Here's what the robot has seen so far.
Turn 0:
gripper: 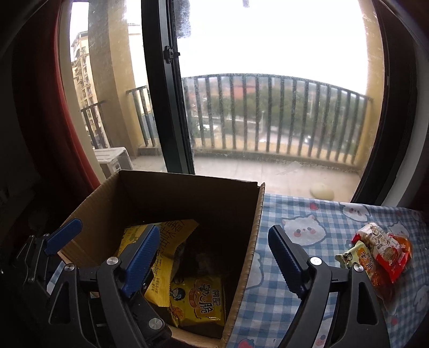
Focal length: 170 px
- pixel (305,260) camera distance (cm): 7.2
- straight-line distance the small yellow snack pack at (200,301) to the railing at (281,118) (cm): 52.8
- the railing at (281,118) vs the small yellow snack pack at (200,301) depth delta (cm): 28.7
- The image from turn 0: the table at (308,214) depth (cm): 33.2
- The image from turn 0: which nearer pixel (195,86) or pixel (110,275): pixel (110,275)
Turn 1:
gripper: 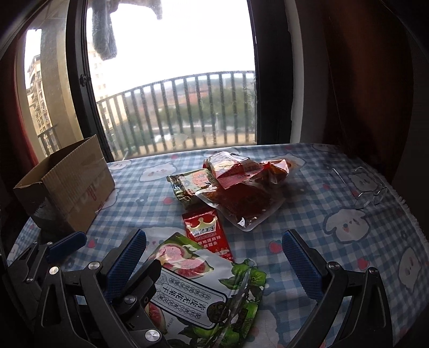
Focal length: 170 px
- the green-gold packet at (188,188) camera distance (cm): 30.9
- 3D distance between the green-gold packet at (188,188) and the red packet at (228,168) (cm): 8.4
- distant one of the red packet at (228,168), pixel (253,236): red packet at (228,168)
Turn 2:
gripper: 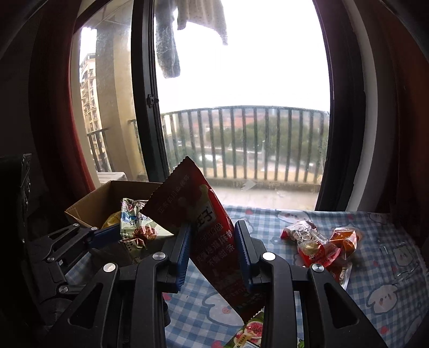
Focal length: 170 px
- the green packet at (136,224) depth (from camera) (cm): 14.2
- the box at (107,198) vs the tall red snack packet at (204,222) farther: box
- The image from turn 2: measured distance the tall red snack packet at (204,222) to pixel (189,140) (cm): 63.6
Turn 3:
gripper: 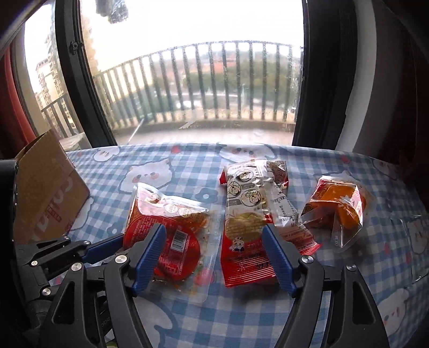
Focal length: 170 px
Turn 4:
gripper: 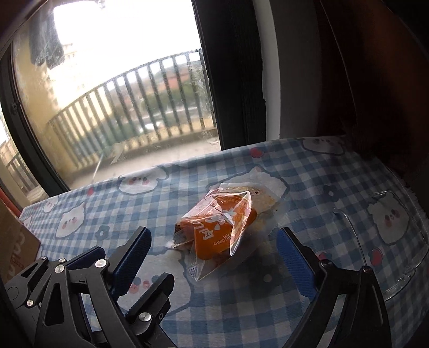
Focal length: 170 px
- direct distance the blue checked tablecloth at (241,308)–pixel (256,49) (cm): 42.7
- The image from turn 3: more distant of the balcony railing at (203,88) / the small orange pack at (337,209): balcony railing
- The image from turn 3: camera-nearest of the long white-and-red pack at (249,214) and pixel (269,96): long white-and-red pack at (249,214)
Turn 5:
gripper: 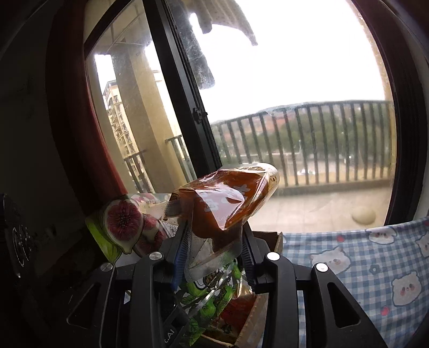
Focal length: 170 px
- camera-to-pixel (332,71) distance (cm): 31.2
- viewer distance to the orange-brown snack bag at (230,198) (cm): 11.0
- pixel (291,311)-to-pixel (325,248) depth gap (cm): 26.6
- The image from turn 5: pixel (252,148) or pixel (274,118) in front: pixel (274,118)
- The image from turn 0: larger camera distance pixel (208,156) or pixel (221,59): pixel (208,156)
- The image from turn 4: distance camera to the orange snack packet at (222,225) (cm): 14.0
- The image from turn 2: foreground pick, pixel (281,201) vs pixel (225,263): pixel (225,263)
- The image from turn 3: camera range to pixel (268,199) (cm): 16.7
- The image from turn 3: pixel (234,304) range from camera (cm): 13.1
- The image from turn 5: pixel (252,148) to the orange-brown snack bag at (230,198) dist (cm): 49.8
